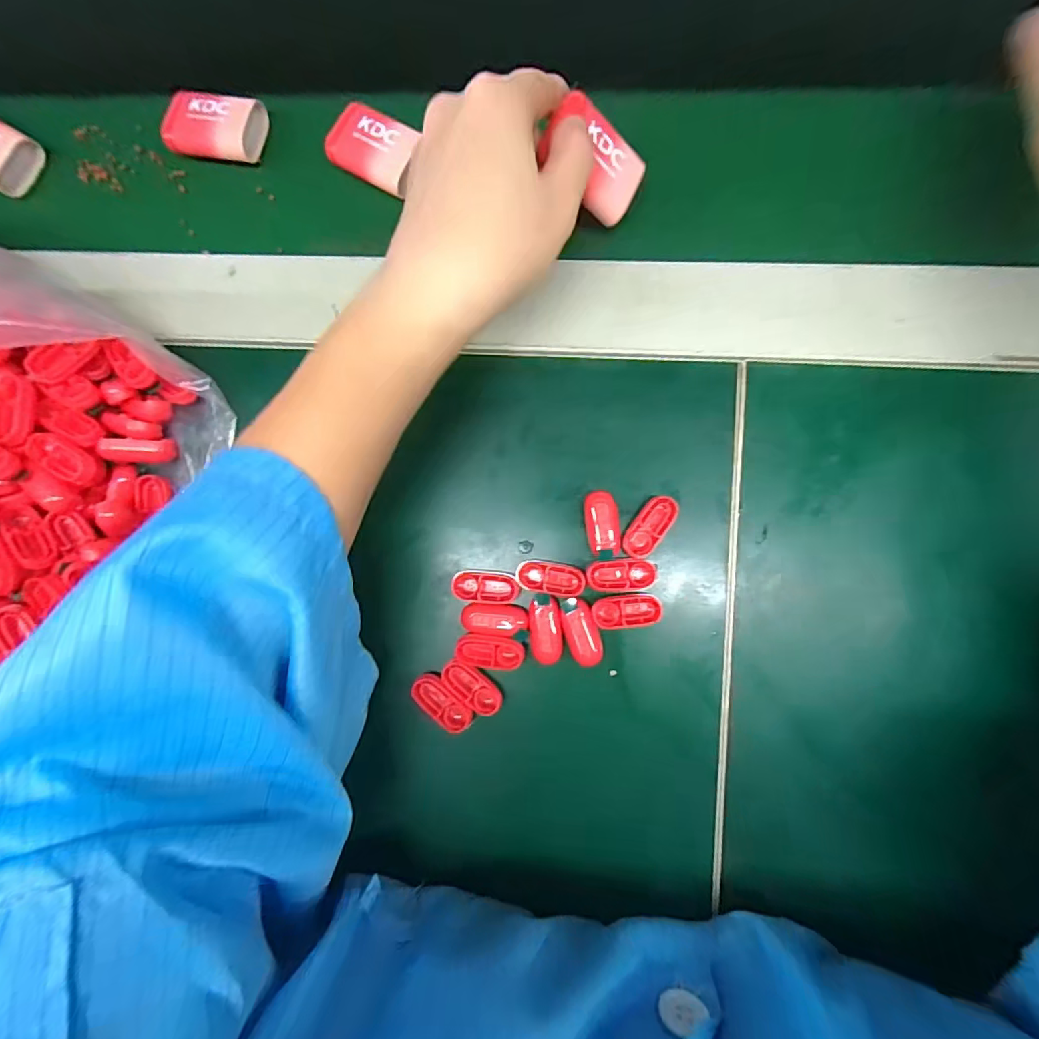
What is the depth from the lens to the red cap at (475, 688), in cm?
25.0
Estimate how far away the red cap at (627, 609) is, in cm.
24.9
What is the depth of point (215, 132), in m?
0.268
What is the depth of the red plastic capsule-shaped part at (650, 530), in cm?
25.0
